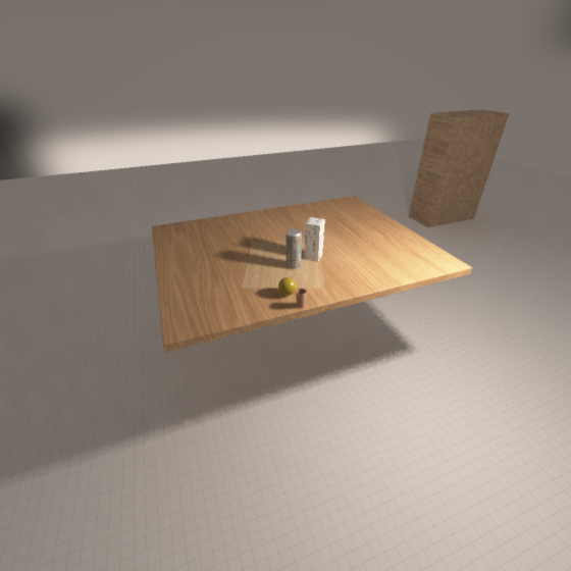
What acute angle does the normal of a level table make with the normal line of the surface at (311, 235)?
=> about 90 deg
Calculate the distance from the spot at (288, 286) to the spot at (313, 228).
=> about 255 mm
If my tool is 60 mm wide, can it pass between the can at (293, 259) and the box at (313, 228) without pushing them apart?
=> no
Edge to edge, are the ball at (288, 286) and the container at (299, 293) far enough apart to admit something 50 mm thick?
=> no
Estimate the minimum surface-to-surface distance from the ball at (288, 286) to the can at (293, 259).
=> about 115 mm
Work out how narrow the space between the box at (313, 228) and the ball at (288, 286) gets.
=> about 193 mm
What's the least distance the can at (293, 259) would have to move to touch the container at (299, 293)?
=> about 187 mm
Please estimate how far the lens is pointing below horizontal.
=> about 35 deg
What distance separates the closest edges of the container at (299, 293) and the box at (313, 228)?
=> about 248 mm
